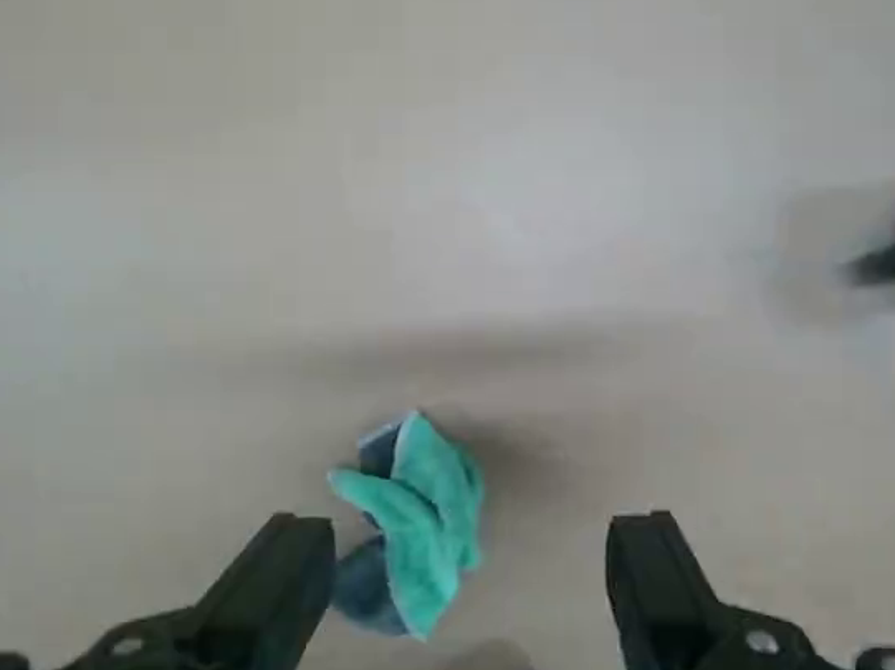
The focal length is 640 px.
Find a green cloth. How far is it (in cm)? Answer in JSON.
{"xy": [424, 508], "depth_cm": 40.7}
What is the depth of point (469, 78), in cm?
41.7
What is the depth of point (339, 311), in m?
0.432
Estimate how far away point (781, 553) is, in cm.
45.0
